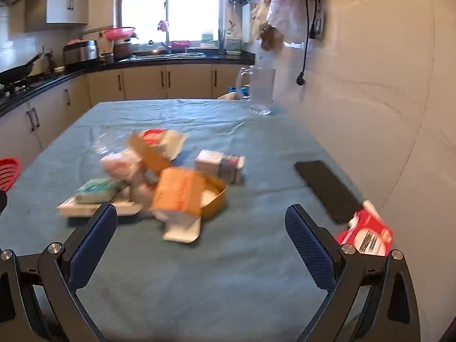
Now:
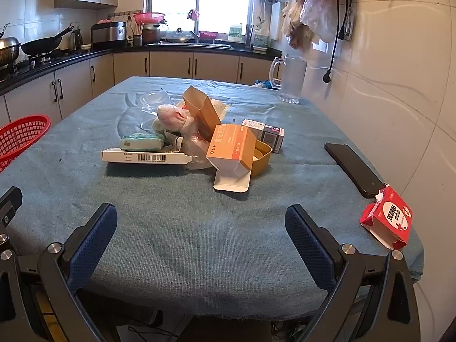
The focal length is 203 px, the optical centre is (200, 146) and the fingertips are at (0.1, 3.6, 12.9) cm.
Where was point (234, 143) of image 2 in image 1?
[180, 191]
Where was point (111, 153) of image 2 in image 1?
[66, 208]
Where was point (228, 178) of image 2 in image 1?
[178, 226]
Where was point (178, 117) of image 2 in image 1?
[123, 168]
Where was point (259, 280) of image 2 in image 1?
[204, 332]
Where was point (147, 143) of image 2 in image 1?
[98, 196]
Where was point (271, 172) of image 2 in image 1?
[228, 210]
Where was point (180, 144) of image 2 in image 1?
[128, 194]
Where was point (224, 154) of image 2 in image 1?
[169, 204]
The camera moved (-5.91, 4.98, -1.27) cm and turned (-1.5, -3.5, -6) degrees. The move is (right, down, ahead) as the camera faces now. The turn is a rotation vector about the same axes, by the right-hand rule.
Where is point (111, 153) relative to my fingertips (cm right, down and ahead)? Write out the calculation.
Same point in image 1: (66, 208)
Lens distortion: too large to triangulate
Estimated depth ≈ 24.4 cm
Right of the camera ≈ -11.6 cm
Down from the camera ≈ 1.0 cm
From the fingertips = (right, down, depth) − fingertips = (-11.6, 1.0, 24.4) − (0.1, 3.6, 12.9) = (-11.7, -2.6, 11.5) cm
If I closed now, would that point be between the fingertips? no
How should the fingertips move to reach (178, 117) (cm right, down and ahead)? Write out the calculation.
Same point in image 1: (123, 168)
Lens distortion: too large to triangulate
Estimated depth ≈ 26.5 cm
Right of the camera = (x − centre x) × depth / focal length = (178 − 200) × 26.5 / 203 = -2.9 cm
Down from the camera = (y − centre y) × depth / focal length = (117 − 146) × 26.5 / 203 = -3.8 cm
From the fingertips = (right, down, depth) − fingertips = (-2.9, -3.8, 26.5) − (0.1, 3.6, 12.9) = (-3.0, -7.4, 13.6) cm
If I closed now, would that point be between the fingertips? no
